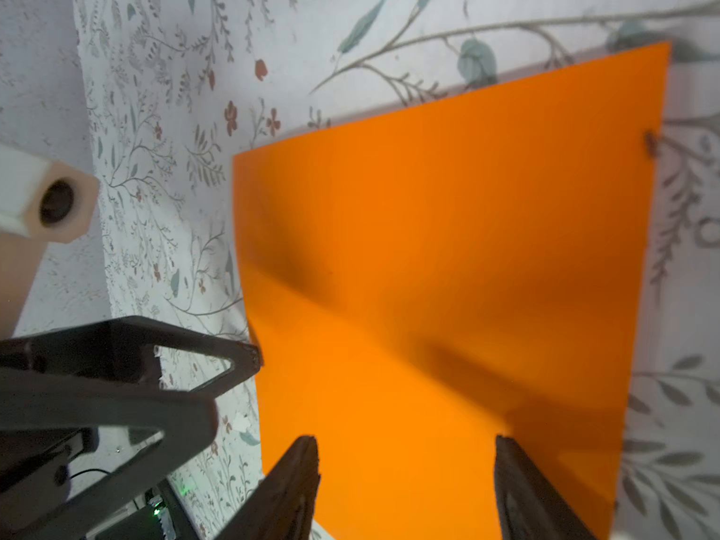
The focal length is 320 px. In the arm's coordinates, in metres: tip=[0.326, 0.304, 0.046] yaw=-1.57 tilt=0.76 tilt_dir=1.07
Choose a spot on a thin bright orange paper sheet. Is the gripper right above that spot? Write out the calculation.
Thin bright orange paper sheet: pixel (441, 230)
Going straight down, the gripper lands at: (449, 415)
Gap right in the picture ≈ -0.003 m
Gap up in the picture ≈ 0.063 m
Picture right, in the arm's axes = (cos(yaw), sin(yaw)) = (cos(-1.57), sin(-1.57)) = (0.001, -1.000)
Picture up, in the arm's axes = (-sin(yaw), cos(yaw)) = (1.000, 0.001)
Move = gap right × picture right + gap up × picture up = -0.003 × (0.001, -1.000) + 0.063 × (1.000, 0.001) = (0.063, 0.003) m
Target = tip + move = (0.326, 0.304) + (0.063, 0.003) = (0.389, 0.307) m
Length of the move = √(0.063² + 0.003²) = 0.063 m
Lined up (within 0.02 m)? 0.063 ≥ 0.02, so no
